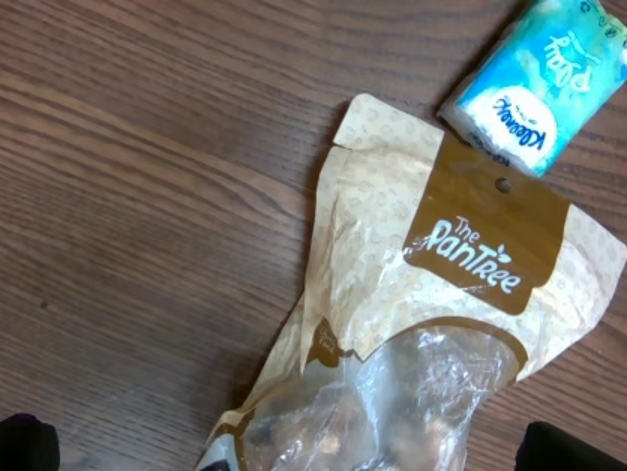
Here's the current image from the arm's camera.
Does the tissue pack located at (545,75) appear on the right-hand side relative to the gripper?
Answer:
Yes.
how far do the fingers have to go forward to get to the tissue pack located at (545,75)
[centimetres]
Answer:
Roughly 15.3 centimetres.
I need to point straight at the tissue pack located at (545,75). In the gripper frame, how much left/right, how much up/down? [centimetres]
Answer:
Right 11.3 centimetres / up 5.6 centimetres.
